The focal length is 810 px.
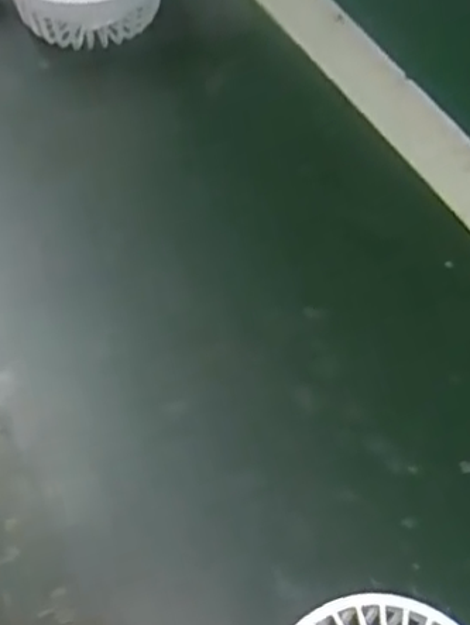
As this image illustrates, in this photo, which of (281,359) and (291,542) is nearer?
(291,542)

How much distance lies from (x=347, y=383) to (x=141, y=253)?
4.58 inches

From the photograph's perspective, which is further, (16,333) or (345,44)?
(345,44)

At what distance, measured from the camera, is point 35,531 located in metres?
0.331

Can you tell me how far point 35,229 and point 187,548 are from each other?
0.172 meters

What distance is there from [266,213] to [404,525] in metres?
0.167

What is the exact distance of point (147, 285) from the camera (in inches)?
15.17

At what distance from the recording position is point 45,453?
347 millimetres

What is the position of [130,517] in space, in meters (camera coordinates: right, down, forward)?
(-0.043, 0.085, 0.334)

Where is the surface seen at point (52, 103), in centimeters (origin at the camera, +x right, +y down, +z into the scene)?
(-10.0, -11.5, 44.7)

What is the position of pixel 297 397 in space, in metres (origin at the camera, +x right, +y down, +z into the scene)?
(0.028, 0.038, 0.364)

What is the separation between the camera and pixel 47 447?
13.71 inches

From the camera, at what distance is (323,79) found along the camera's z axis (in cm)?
47.0

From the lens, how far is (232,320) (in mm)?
382

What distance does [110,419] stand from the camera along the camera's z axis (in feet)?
1.169

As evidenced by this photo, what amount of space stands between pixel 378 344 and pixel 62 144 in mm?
195

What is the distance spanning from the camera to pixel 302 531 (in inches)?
13.05

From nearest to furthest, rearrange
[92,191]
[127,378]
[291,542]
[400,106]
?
[291,542]
[127,378]
[92,191]
[400,106]

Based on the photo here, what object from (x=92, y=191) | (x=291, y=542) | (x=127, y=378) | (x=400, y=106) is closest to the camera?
(x=291, y=542)

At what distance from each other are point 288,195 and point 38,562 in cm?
21.7

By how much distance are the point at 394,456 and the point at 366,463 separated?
0.014 meters

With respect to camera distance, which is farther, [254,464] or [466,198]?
[466,198]

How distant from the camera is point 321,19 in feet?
1.661
